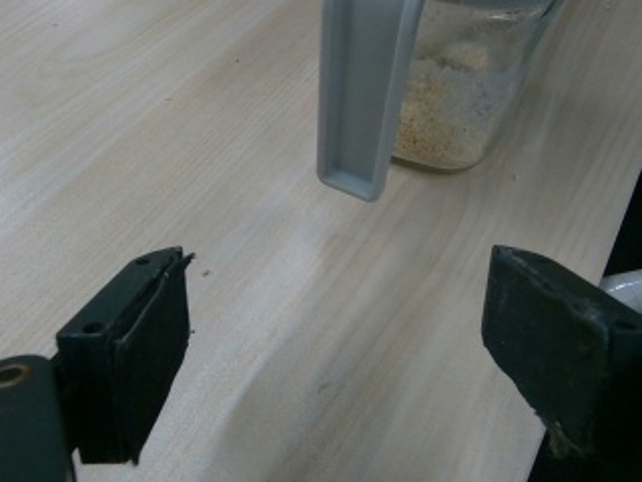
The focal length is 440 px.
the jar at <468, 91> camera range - 14.2 centimeters
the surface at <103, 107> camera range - 19.9 centimeters
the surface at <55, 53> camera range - 22.1 centimeters
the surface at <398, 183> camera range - 17.5 centimeters
